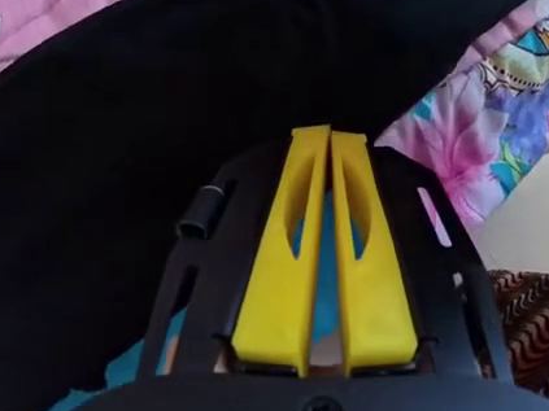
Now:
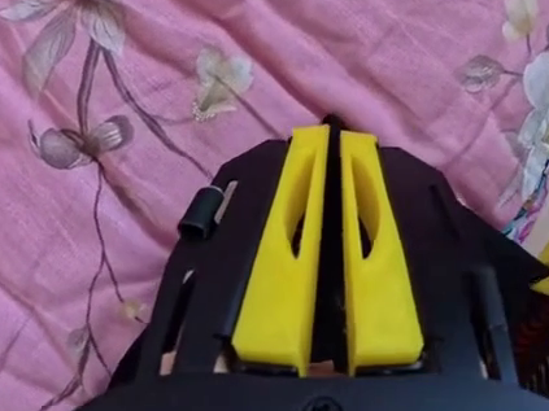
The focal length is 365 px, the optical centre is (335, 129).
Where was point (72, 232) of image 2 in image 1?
out of view
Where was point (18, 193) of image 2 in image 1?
out of view
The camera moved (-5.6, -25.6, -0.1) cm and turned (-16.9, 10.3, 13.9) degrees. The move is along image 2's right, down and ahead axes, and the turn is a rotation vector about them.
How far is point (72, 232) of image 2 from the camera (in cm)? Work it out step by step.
In image 1: out of view, so can't triangulate
Depth by eye ≈ 18.6 cm
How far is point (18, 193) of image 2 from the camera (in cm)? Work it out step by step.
In image 1: out of view, so can't triangulate
Depth by eye ≈ 18.0 cm
